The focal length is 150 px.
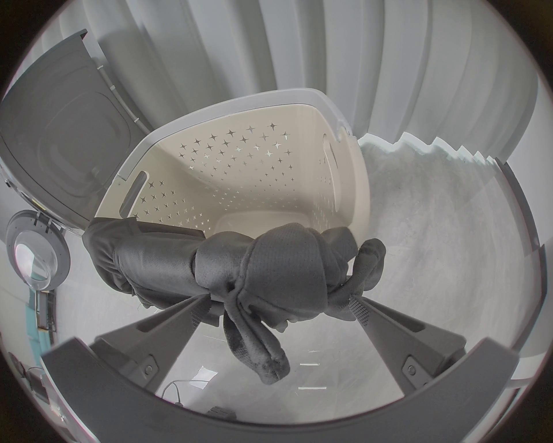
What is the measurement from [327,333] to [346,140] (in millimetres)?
422

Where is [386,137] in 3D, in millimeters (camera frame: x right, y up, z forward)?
(500, 383, 532)

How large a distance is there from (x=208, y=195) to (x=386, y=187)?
2.031 feet

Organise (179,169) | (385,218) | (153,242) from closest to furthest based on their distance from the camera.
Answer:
(153,242)
(179,169)
(385,218)

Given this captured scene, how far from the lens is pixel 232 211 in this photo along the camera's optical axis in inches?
20.07

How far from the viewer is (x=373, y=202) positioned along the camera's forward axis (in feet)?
1.511

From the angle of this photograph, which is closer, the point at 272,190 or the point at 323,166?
the point at 323,166

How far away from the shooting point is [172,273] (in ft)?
0.397

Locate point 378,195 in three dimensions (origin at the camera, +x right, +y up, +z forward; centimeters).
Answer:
(36.2, 9.3, 46.9)

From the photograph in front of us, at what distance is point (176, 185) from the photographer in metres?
0.334

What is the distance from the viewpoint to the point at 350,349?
0.288 m

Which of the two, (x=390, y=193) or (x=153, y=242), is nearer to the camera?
(x=153, y=242)

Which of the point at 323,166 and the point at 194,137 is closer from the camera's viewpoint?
the point at 323,166

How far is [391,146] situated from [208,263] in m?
0.852

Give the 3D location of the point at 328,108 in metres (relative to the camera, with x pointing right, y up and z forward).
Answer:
(0.060, 0.133, 0.145)

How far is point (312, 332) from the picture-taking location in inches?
12.99

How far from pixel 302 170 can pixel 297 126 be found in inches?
4.08

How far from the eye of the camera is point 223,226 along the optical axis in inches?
19.86

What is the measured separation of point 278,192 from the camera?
398 millimetres

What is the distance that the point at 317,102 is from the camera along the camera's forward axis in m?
0.169

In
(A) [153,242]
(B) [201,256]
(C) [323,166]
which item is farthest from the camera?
(C) [323,166]

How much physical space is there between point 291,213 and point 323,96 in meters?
0.343

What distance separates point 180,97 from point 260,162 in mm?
477
